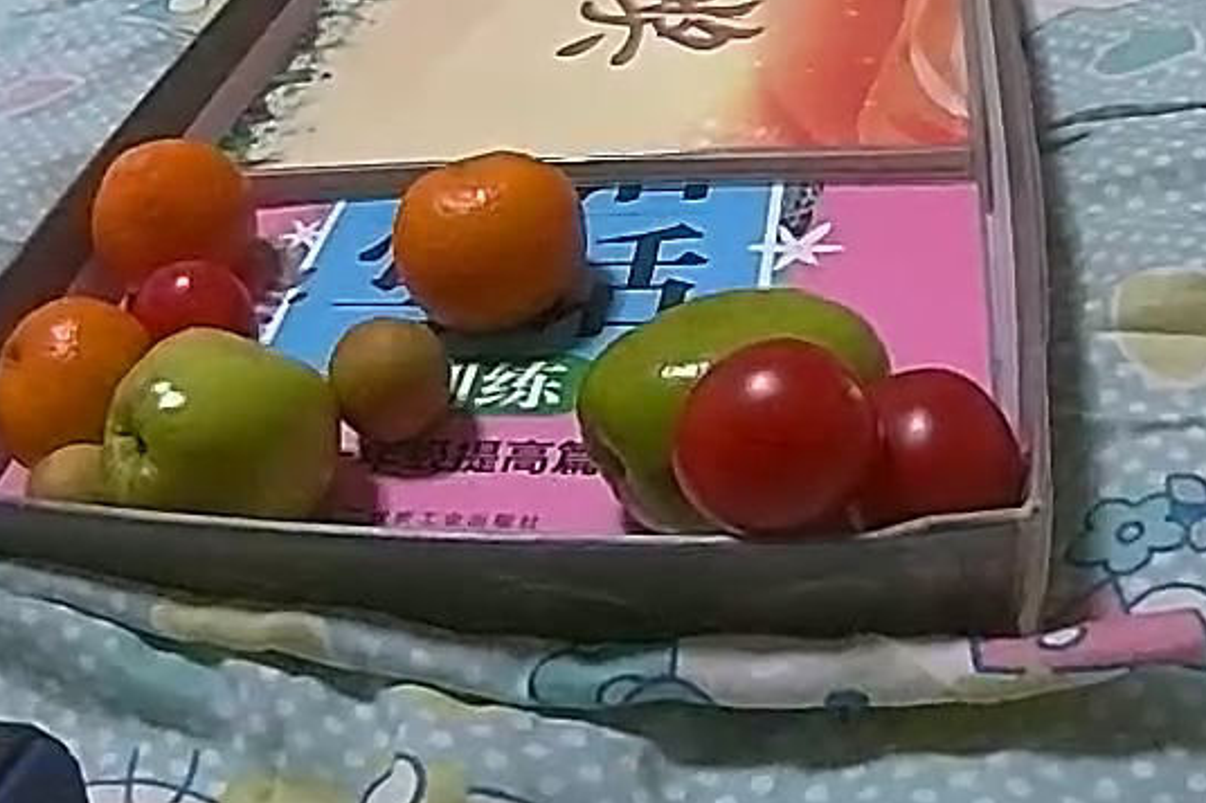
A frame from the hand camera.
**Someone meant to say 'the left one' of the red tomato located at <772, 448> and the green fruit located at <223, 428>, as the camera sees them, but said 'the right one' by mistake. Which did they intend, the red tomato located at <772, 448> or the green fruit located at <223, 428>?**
the green fruit

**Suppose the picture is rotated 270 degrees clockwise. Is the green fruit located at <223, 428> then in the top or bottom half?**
bottom

